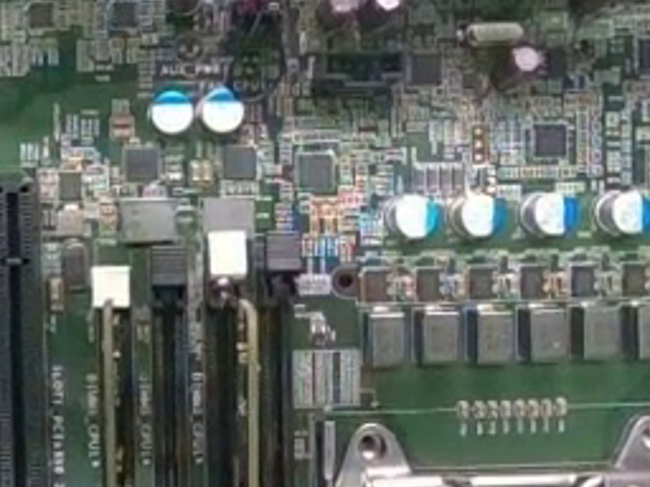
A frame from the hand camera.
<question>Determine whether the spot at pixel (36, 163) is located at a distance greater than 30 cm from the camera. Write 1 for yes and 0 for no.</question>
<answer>0</answer>
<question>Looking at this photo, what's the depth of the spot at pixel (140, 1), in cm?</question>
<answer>That's 19.1 cm.</answer>
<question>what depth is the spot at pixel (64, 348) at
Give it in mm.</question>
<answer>About 189 mm.</answer>
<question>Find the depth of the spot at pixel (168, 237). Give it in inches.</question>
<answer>I'd say 7.4 in.</answer>
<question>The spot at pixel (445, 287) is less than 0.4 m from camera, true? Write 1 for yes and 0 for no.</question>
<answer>1</answer>
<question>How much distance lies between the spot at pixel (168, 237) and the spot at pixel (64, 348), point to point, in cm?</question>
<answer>I get 3.0 cm.</answer>
